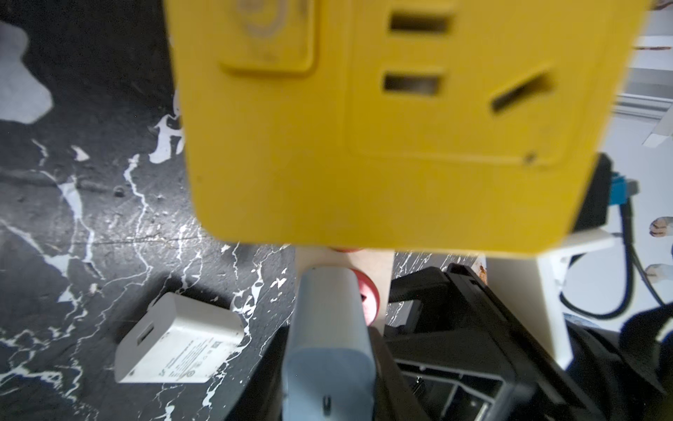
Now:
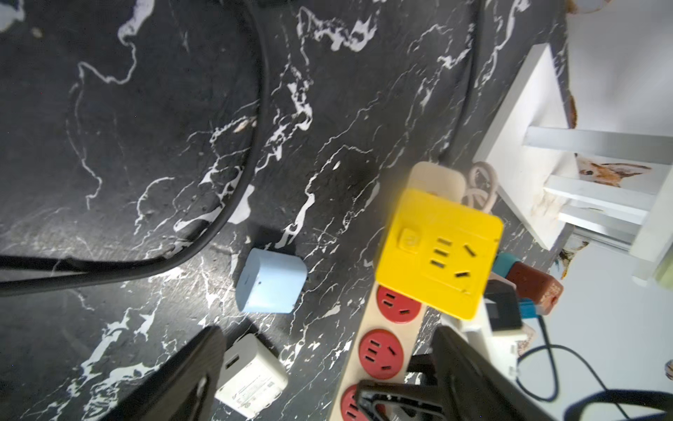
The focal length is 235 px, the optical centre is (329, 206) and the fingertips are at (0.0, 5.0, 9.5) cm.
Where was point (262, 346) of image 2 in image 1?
[192, 303]
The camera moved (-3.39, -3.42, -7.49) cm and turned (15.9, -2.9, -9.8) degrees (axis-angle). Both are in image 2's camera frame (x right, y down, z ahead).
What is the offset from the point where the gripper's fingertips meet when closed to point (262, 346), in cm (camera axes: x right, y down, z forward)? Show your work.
In image 1: (192, 303)
Lens distortion: small
Corrected for the turn = (192, 303) rotated by (-15.9, 2.9, 9.8) degrees = (166, 357)
Parallax in x = 166 − 262 = -96 px
Pixels from centre = 166 − 329 = -163 px
Depth = (focal length × move right − pixels from centre × move ahead) / parallax = (235 × (-3.39) − (-163) × (-7.49)) / (-96) = (-796.65 − 1220.87) / (-96) = -2017.52 / (-96) = 21.0 cm
Right of the camera ≈ -6.0 cm
Down from the camera ≈ 11.7 cm
From the fingertips = (right, down, depth) − fingertips = (-6.0, 11.7, 21.0) − (0.0, 5.0, 9.5) = (-6.0, 6.7, 11.5) cm
If I closed now, would that point be between the fingertips? no
